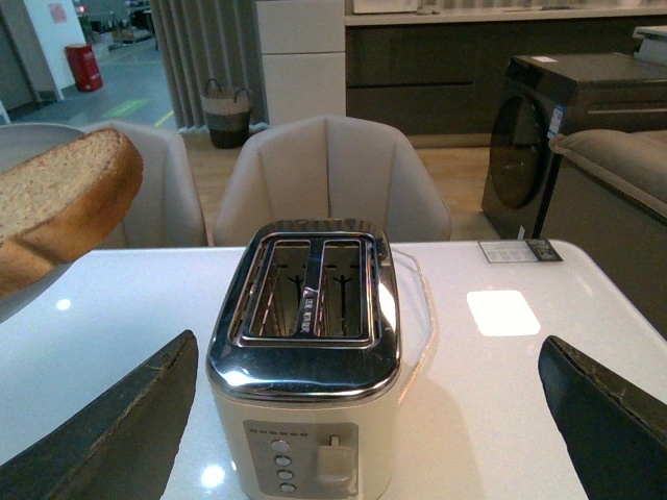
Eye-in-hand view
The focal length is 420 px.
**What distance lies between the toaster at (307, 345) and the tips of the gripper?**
The fingertips are 8.6 in from the toaster at (307, 345).

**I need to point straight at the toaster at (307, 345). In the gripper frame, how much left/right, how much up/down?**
In gripper coordinates, pointing the fingers straight at the toaster at (307, 345) calls for a shift of 1.1 in to the left and 5.7 in down.

